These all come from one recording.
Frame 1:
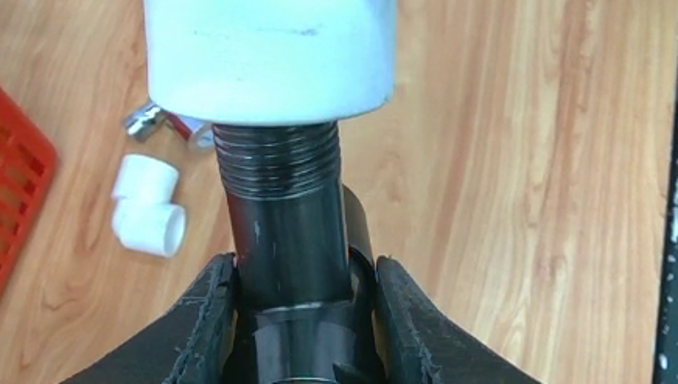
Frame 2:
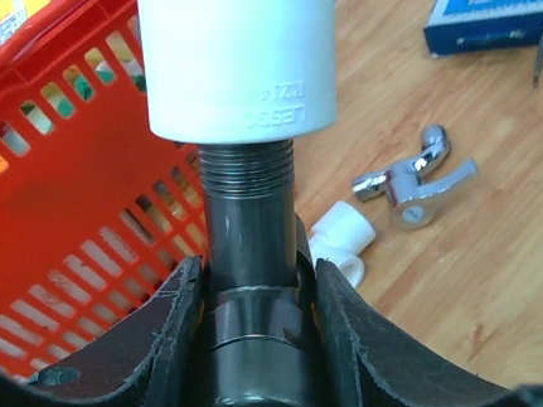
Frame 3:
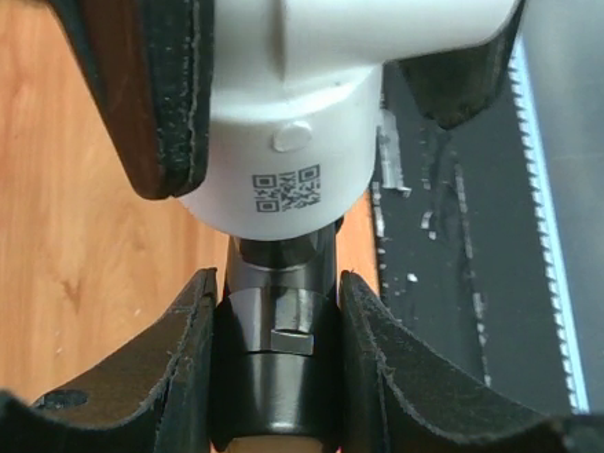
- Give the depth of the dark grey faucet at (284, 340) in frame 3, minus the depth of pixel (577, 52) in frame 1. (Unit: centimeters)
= -33.3
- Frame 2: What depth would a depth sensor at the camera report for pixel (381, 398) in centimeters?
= 7.0
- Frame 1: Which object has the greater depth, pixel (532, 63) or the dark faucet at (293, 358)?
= pixel (532, 63)
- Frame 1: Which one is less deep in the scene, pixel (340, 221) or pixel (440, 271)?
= pixel (340, 221)
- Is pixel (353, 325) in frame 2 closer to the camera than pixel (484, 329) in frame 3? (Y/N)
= Y
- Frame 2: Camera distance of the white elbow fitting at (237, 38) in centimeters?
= 8.8
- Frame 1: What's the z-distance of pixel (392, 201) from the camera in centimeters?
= 42.8
